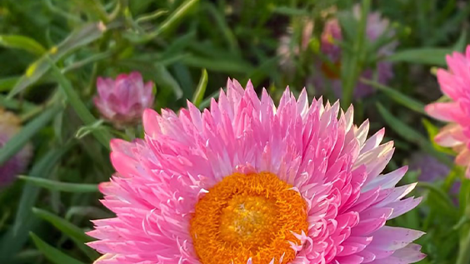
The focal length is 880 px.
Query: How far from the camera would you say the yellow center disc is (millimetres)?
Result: 157 mm
